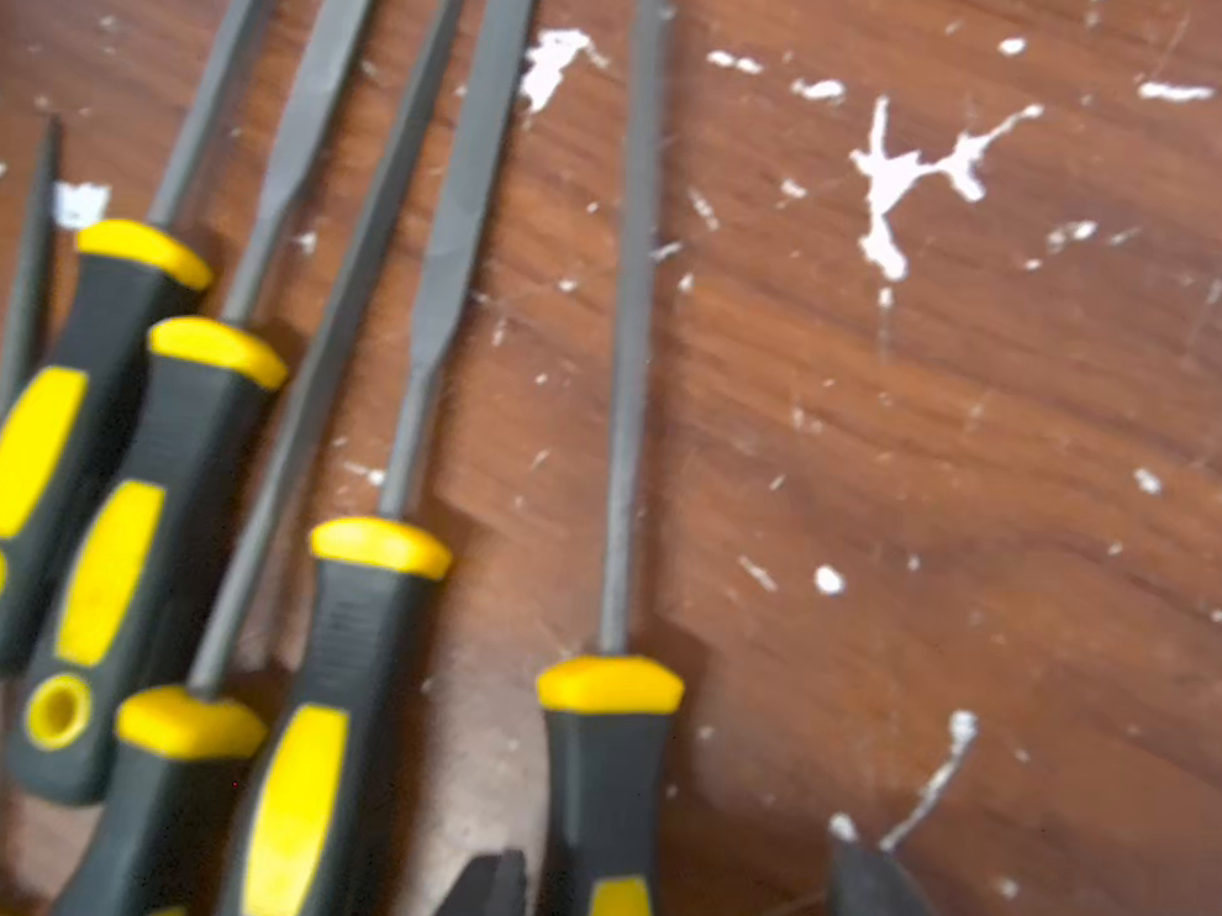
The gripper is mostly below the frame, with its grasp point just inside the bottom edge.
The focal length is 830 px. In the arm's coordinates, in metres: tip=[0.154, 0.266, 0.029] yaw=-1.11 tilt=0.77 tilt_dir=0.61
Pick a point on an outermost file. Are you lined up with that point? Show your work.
Outermost file: at (606, 841)
Where the gripper would land if it went straight down: (628, 900)
Gap right in the image ≈ -0.003 m
Gap up in the image ≈ 0.006 m
Image right, in the arm's axes = (cos(yaw), sin(yaw)) = (cos(-1.11), sin(-1.11)) = (0.445, -0.896)
Image up, in the arm's axes = (-sin(yaw), cos(yaw)) = (0.896, 0.445)
Move = gap right * image right + gap up * image up = -0.003 * (0.445, -0.896) + 0.006 * (0.896, 0.445) = (0.004, 0.005) m
Target = tip + move = (0.154, 0.266) + (0.004, 0.005) = (0.158, 0.271) m
Length of the move = sqrt(0.004^2 + 0.005^2) = 0.006 m
Lined up (within 0.02 m)? 0.006 < 0.02, so yes
